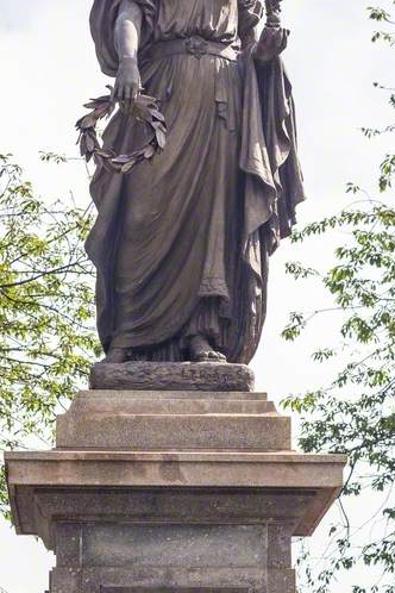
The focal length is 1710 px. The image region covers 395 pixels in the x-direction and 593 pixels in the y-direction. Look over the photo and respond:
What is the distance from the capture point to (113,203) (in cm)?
915

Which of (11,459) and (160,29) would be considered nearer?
(11,459)

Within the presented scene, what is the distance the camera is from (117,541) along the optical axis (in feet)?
26.2

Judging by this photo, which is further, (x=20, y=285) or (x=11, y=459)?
(x=20, y=285)

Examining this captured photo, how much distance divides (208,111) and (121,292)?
108 centimetres

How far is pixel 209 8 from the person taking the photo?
9392 millimetres

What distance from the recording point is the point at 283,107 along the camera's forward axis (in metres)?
9.32

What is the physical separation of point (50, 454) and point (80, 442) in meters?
0.38

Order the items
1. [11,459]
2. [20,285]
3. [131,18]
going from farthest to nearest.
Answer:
[20,285] > [131,18] > [11,459]

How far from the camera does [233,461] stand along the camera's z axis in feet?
25.9

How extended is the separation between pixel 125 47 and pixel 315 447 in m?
9.84

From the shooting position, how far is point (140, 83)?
29.8ft

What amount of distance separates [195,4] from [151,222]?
48.8 inches

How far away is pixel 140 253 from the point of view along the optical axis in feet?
29.8

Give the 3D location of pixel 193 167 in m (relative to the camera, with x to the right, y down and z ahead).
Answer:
(-0.02, -0.69, 9.15)

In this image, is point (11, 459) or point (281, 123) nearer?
point (11, 459)

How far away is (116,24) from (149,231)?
1.15 meters

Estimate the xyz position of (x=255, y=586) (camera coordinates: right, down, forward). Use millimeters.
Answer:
(270, 1358, 7938)

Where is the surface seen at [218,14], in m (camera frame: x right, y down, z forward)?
(0.11, -1.53, 9.41)

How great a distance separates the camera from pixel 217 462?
25.9ft

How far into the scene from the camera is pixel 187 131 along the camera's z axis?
30.1 ft

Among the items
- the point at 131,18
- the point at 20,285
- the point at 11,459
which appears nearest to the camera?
the point at 11,459

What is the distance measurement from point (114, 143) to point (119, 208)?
366 mm
